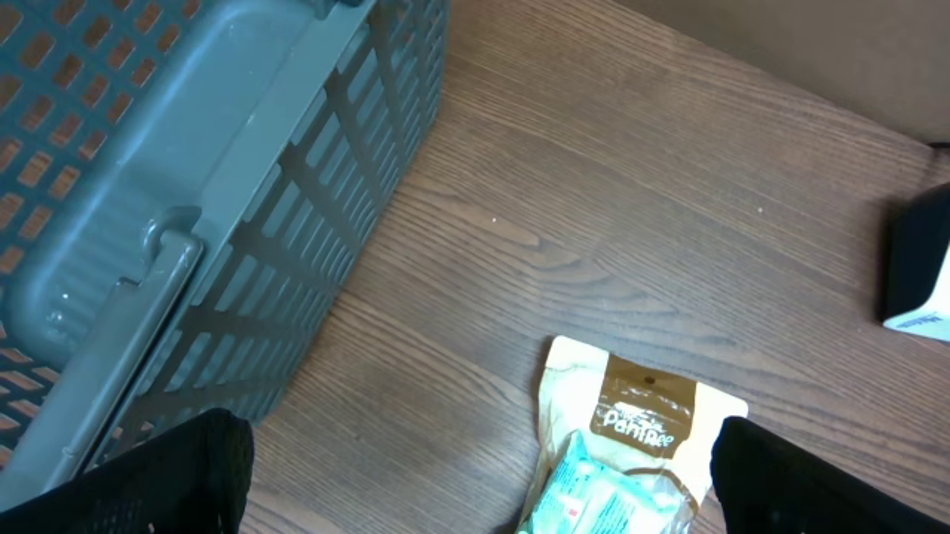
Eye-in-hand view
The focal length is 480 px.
[request] Pushing the blue-grey slatted plastic basket at (215, 120) from its left side in the image, would it travel toward the middle or the edge of the photo? Answer in JSON.
[reply] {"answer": "the middle"}
[request] Of the two sideways gaps around the beige snack pouch at (644, 414), is the gap to the left border the larger one? Answer in JSON.
[reply] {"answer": "yes"}
[request] Suppose the beige snack pouch at (644, 414) moved straight down the image without any sideways drift. Would it end up in the right half of the frame? Answer in JSON.
[reply] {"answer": "yes"}
